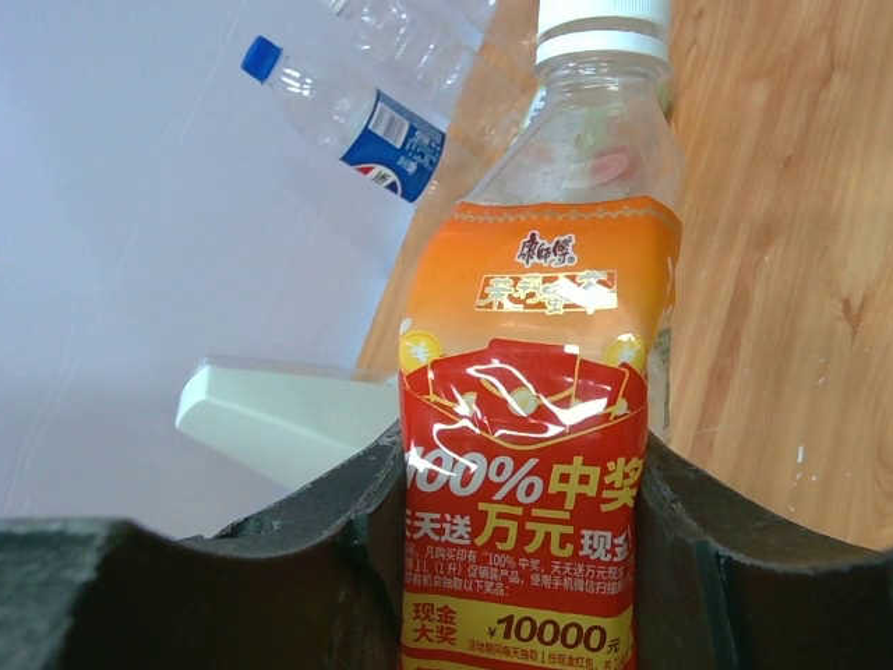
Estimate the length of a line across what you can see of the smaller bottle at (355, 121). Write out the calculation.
True span: about 6.8 cm
Endpoints: (333, 156), (378, 89)
Apparent span = sqrt((378 - 333)^2 + (156 - 89)^2) = 81 px
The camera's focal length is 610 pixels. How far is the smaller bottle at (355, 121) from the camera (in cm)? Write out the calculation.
Distance = focal length * true span / apparent span = 610 * 6.8 / 81 = 51.2 cm
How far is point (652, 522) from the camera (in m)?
0.081
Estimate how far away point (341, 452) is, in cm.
39.0
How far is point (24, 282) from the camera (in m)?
0.499
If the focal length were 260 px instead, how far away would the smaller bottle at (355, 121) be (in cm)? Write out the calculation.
Distance = focal length * true span / apparent span = 260 * 6.8 / 81 = 21.8 cm
